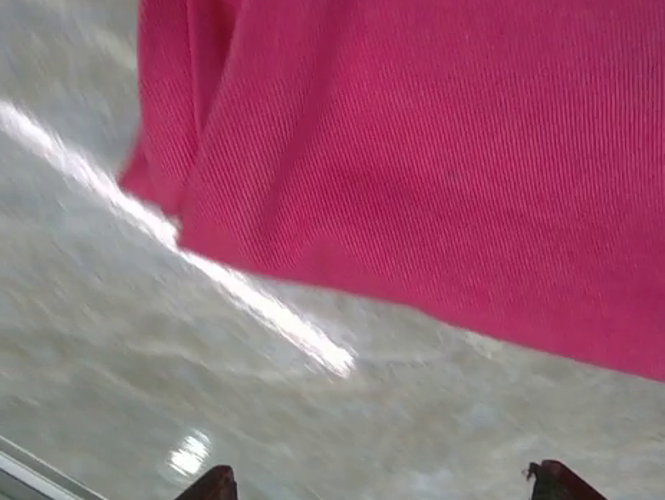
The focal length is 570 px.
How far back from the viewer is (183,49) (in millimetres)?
181

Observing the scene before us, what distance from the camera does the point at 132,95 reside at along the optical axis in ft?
0.675

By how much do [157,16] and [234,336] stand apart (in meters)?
0.120

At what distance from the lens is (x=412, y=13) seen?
0.545 feet

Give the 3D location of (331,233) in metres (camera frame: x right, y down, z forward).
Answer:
(0.000, -0.005, 0.188)

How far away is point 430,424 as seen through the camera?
23.6 cm

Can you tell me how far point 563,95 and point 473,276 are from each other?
0.206 feet

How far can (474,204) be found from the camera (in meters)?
0.180

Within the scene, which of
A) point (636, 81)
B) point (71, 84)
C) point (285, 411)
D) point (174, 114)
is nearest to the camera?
point (636, 81)

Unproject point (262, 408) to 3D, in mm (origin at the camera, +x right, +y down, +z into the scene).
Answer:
(-30, 69, 244)

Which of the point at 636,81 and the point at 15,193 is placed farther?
the point at 15,193

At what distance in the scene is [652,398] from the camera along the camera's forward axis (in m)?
0.218

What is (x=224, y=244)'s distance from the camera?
0.194 meters

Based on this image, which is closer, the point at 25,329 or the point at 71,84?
the point at 71,84

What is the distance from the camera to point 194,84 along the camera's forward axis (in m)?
0.181

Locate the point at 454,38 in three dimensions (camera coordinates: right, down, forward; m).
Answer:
(0.036, -0.061, 0.165)

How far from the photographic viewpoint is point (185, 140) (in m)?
0.186

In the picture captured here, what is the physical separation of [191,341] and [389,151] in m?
0.118

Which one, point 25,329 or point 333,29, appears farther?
point 25,329

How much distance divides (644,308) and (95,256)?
0.206 m

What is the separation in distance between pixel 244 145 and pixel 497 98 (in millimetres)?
77

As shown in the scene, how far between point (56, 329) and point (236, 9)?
0.153 metres

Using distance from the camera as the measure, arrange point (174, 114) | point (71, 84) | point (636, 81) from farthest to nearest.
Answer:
point (71, 84) > point (174, 114) > point (636, 81)
